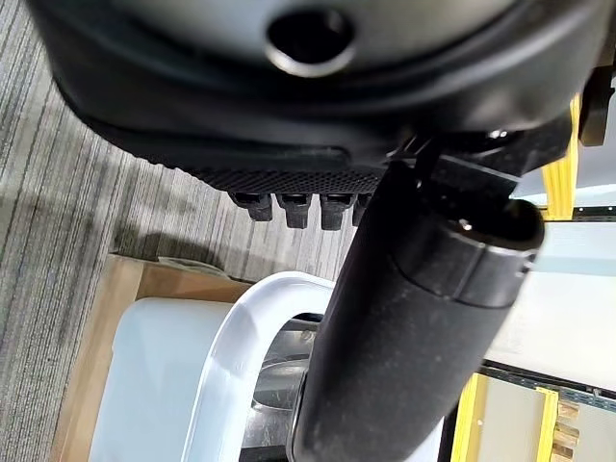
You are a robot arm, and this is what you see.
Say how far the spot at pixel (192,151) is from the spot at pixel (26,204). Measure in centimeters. Approx. 52.3 centimeters
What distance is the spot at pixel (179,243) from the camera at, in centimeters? Approx. 56.3 centimeters
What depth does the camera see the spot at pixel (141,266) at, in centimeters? Approx. 38.1 centimeters
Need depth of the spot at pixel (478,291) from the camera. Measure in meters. Approx. 0.061 meters
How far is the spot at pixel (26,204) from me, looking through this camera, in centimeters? Approx. 40.6 centimeters
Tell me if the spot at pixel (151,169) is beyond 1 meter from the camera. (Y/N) N
